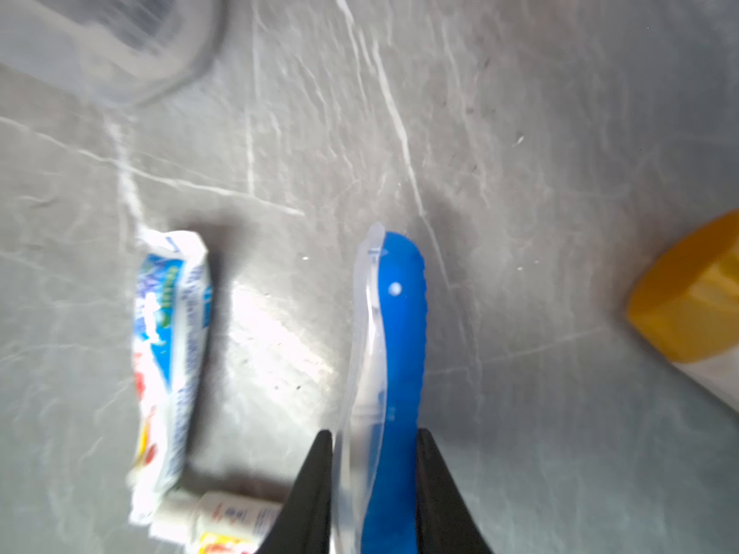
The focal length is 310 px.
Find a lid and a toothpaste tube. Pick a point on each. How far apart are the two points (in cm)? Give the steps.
Lid: at (175, 514), depth ≈ 11.4 cm
Toothpaste tube: at (172, 303), depth ≈ 10.3 cm
Gap in the image plane ≈ 7.4 cm
Depth gap = 11.4 − 10.3 = 1.1 cm
Total distance = √(gap in the image plane² + depth gap²) = √(7.4² + 1.1²) = 7.5 cm
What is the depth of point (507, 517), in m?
0.115
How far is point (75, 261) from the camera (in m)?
0.123
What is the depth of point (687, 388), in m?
0.106
